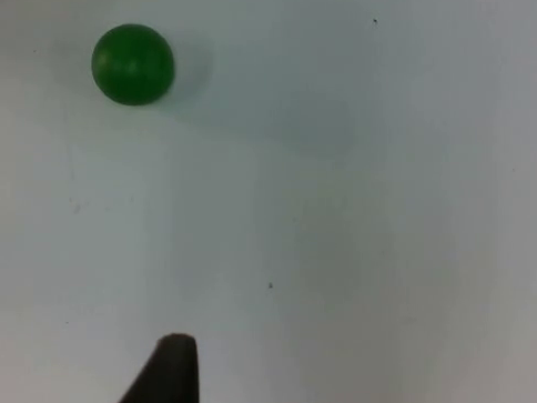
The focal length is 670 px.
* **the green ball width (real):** 4.5 cm
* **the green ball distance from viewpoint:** 35.8 cm
